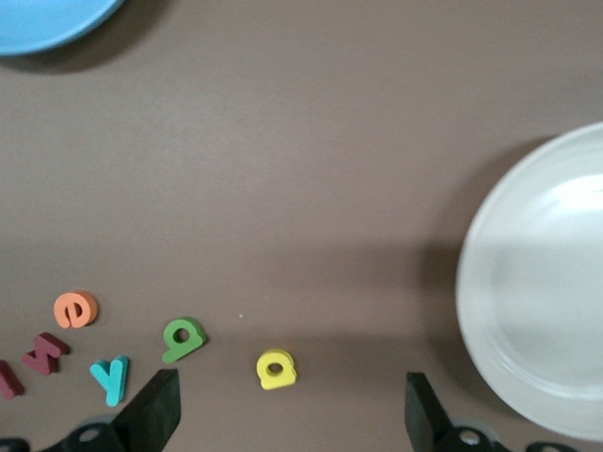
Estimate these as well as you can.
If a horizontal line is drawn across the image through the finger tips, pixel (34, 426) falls below it.
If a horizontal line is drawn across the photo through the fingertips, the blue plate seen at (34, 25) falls above it.
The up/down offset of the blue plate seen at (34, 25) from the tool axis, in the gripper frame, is 18.3 cm up.
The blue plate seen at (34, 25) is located 26.4 cm from the end effector's fingertips.
